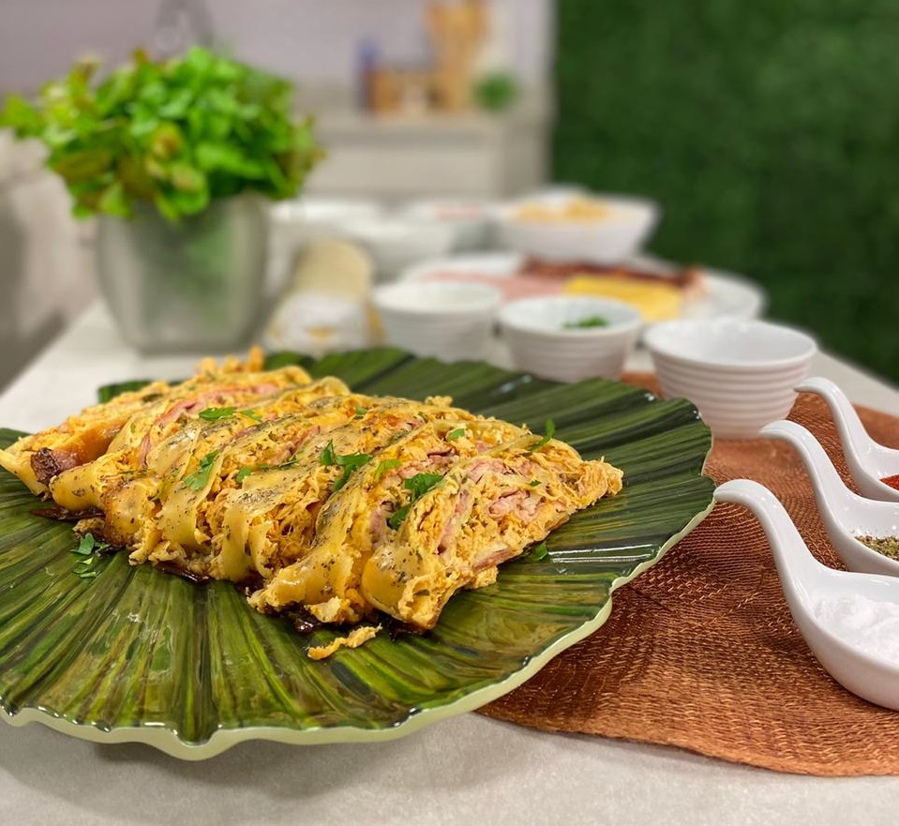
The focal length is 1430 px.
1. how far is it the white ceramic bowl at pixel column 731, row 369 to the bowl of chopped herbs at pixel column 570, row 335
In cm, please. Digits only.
12.5
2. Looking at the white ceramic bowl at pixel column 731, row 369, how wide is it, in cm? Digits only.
9.1
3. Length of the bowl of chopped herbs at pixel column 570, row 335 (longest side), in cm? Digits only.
8.9
